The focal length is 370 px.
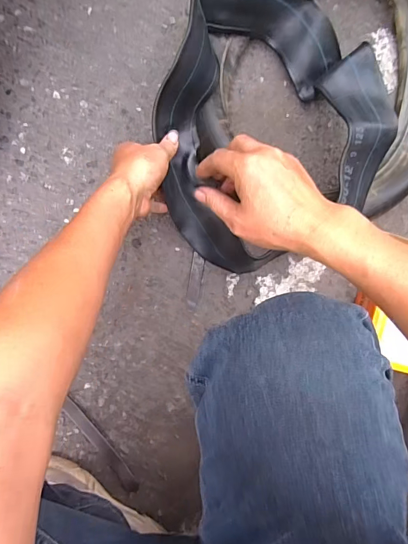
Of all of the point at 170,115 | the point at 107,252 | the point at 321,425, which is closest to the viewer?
the point at 321,425

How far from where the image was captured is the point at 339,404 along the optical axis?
0.761 ft

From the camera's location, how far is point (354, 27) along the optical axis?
1.935 ft

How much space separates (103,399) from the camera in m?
0.582

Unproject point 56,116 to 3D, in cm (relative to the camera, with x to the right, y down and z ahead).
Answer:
(-21.5, -22.7, 57.0)

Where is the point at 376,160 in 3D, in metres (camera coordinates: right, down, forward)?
(0.233, -0.150, 0.498)

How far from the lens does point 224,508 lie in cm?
29.2

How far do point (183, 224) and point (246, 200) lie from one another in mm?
224

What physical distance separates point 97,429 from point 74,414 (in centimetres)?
4.3

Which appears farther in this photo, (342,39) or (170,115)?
(342,39)

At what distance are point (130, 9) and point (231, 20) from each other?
0.512 feet

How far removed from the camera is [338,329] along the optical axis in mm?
251

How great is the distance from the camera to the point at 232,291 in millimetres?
579

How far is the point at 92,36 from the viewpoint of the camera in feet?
1.878

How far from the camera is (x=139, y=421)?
58.4 centimetres

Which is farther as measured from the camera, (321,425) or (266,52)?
(266,52)

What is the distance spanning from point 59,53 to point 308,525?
65.3 centimetres

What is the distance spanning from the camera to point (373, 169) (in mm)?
505

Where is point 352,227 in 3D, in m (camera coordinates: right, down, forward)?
(0.123, -0.036, 0.305)

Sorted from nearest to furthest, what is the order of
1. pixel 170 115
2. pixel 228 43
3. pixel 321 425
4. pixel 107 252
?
pixel 321 425 < pixel 107 252 < pixel 170 115 < pixel 228 43

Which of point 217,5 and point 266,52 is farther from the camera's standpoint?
point 266,52

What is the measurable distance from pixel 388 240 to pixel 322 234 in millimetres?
54

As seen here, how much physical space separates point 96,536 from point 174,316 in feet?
0.990
